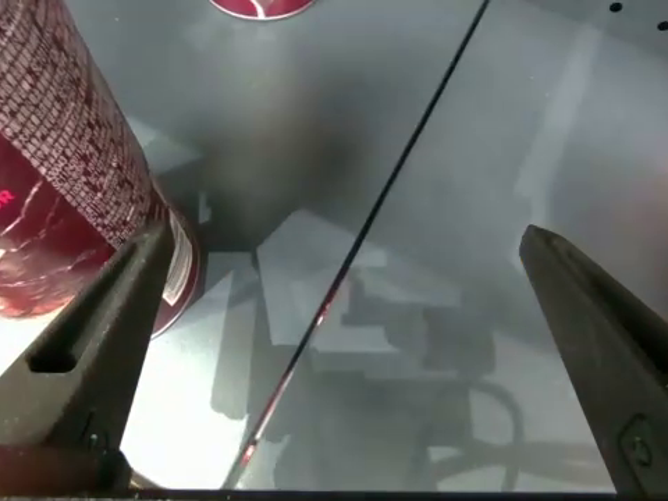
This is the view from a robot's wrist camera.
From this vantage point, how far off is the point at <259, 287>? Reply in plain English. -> The point at <259, 287> sits about 20.2 cm away.
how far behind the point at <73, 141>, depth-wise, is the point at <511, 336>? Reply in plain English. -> 10.9 cm farther.
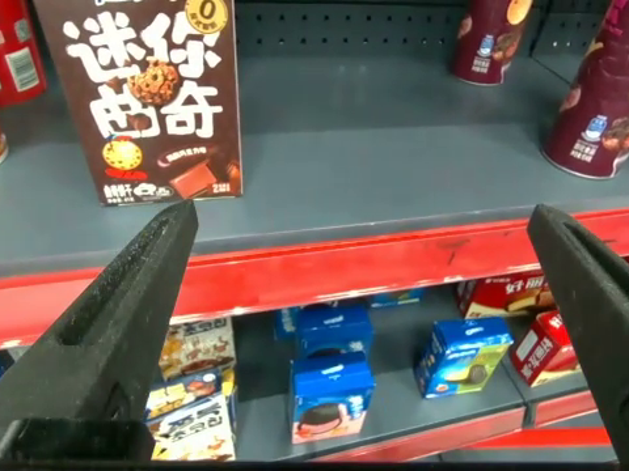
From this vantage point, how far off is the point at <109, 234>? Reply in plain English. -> The point at <109, 234> sits about 26.8 cm away.
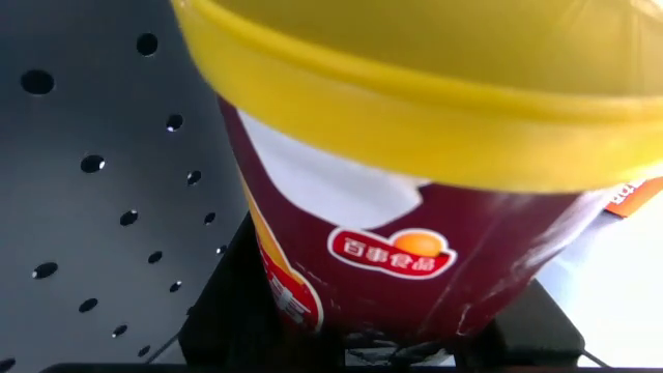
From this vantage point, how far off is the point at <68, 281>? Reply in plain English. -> The point at <68, 281> sits about 11.4 cm away.
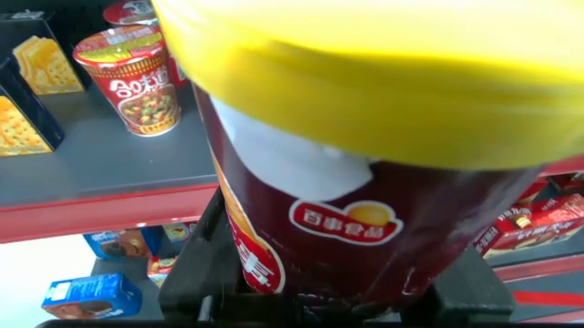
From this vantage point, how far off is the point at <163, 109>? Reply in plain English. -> The point at <163, 109> sits about 35.5 cm away.
